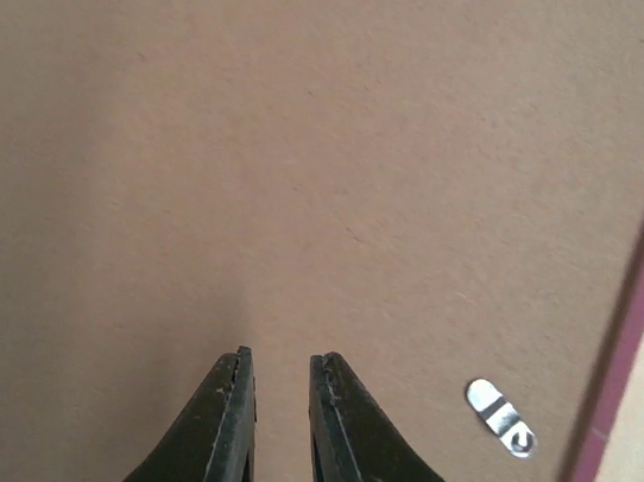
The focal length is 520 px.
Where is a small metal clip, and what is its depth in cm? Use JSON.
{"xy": [500, 417], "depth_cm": 13.4}
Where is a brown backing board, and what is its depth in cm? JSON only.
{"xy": [162, 138], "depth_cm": 13.7}
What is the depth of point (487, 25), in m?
0.143
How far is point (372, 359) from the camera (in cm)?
13.4
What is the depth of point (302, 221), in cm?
13.6
